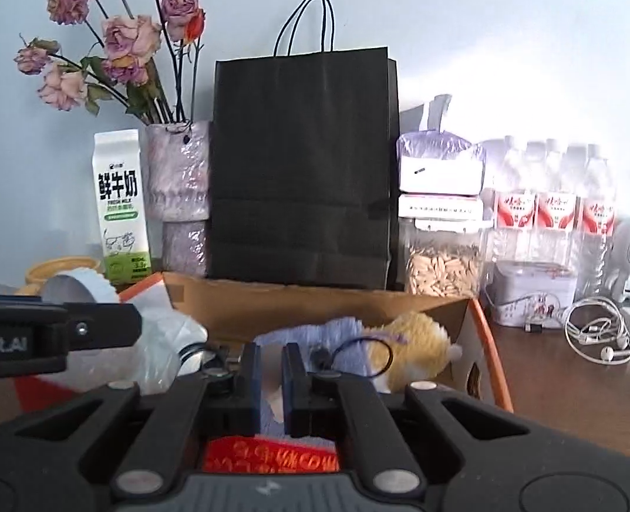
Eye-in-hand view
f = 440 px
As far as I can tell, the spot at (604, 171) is 50.5 centimeters from the camera.
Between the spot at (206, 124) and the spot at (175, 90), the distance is 8.1 centimeters.
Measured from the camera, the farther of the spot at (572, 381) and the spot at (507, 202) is the spot at (507, 202).
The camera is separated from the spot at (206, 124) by 60.1 centimeters.
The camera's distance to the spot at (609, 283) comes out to 53.5 centimeters.
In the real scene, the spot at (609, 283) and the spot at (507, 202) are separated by 20.8 centimeters, point to point.
